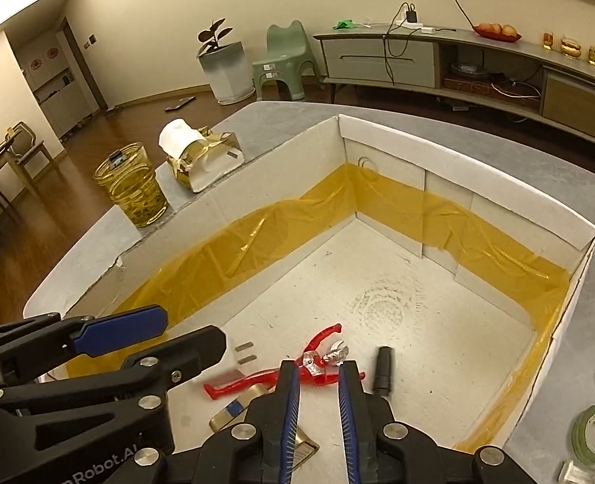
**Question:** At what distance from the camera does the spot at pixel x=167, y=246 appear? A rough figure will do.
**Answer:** 8 in

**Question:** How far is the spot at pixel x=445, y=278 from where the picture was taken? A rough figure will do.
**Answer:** 10 in

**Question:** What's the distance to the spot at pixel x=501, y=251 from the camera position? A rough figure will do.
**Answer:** 8 in

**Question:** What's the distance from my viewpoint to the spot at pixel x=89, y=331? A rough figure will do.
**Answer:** 5 in

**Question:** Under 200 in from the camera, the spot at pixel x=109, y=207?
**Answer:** yes

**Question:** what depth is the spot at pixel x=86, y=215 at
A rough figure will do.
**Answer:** 67 in

